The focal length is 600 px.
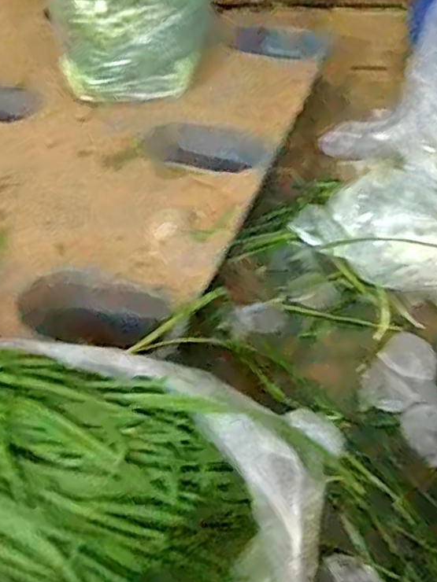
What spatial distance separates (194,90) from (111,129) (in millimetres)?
184

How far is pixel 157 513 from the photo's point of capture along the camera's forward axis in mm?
578

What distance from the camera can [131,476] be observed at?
581mm

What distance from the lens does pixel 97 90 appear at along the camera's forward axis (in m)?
1.096

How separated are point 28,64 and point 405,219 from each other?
30.61 inches

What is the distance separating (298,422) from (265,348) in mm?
126

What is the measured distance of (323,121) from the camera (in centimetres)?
129.7

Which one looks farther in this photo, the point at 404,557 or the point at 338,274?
the point at 338,274

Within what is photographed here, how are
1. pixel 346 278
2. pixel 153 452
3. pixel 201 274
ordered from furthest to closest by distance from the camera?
pixel 346 278 > pixel 201 274 > pixel 153 452

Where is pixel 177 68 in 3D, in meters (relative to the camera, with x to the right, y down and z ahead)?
(-0.073, -0.398, 1.062)

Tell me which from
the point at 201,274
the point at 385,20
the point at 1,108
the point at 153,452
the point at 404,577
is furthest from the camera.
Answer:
the point at 385,20

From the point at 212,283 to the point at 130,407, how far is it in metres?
0.320

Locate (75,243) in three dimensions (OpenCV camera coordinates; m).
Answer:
(-0.215, -0.072, 0.895)

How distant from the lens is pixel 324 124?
1291 mm

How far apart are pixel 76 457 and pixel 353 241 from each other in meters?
0.587

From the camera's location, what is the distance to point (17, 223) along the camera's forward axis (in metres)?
0.912

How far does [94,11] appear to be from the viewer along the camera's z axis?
0.972 m

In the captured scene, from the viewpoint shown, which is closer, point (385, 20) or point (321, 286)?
point (321, 286)

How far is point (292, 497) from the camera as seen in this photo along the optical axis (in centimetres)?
53.2

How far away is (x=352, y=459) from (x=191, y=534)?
305 millimetres

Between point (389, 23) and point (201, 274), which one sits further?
point (389, 23)

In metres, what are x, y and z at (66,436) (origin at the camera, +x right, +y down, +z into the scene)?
(-0.147, 0.141, 0.583)

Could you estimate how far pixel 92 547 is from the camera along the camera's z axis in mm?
557
